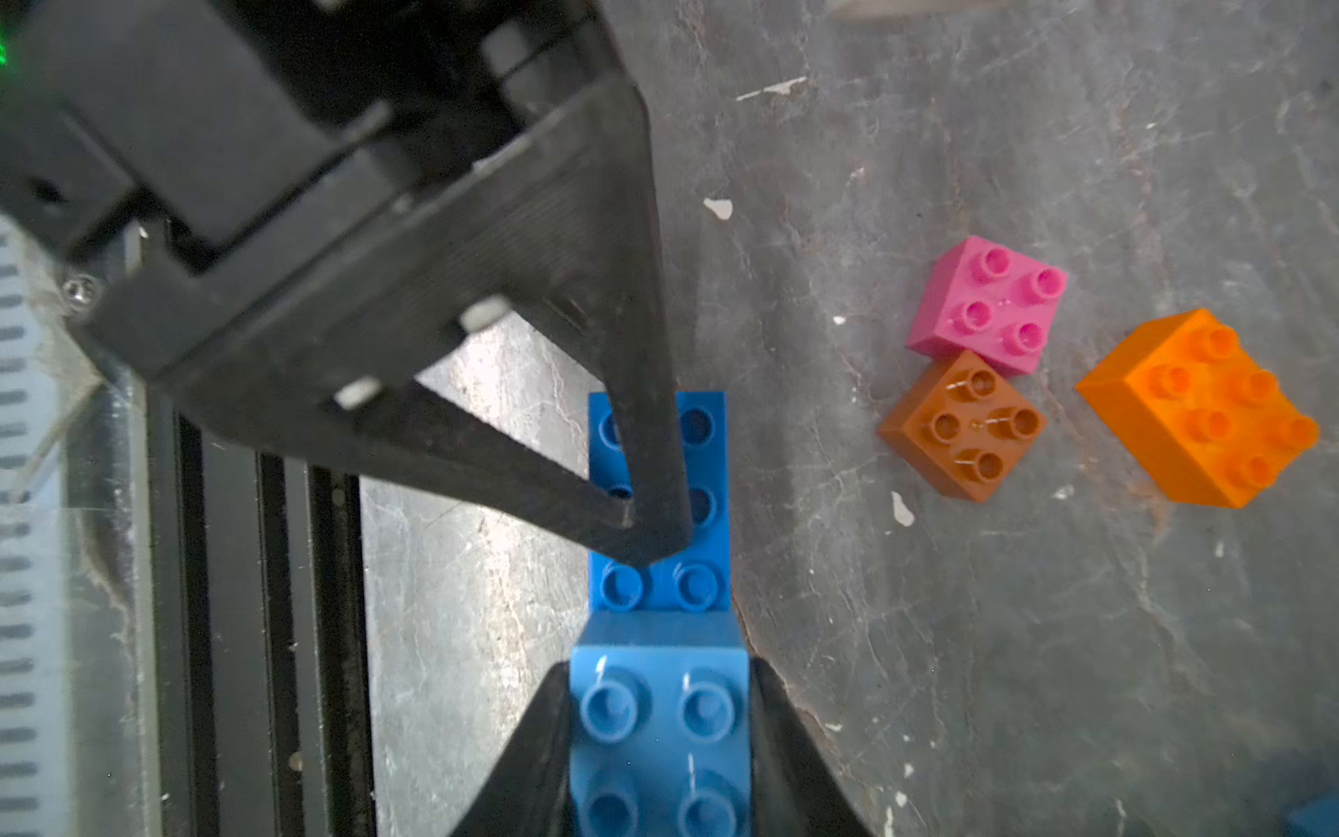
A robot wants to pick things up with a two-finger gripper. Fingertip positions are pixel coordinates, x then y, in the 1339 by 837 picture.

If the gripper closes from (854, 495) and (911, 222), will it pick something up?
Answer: No

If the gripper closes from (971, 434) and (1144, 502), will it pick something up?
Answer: No

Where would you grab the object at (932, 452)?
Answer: [[874, 344], [1055, 414]]

